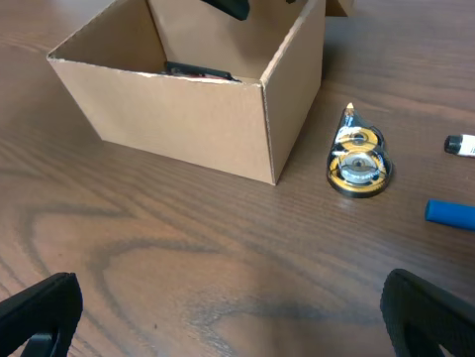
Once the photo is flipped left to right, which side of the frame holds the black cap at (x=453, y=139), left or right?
left
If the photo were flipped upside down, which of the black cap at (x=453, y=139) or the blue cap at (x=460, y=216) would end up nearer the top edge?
the blue cap
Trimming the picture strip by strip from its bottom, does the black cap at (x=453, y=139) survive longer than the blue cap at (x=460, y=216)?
yes
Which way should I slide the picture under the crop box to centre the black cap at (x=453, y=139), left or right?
left
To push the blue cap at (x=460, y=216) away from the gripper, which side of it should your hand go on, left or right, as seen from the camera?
left
